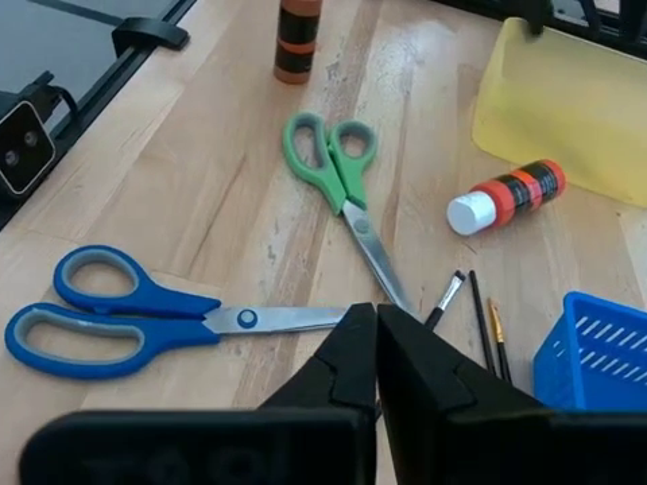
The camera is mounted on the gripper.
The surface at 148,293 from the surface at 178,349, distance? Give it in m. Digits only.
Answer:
0.034
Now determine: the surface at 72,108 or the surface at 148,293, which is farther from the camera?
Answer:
surface at 72,108
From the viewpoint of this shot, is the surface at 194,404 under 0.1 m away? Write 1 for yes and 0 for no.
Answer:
0
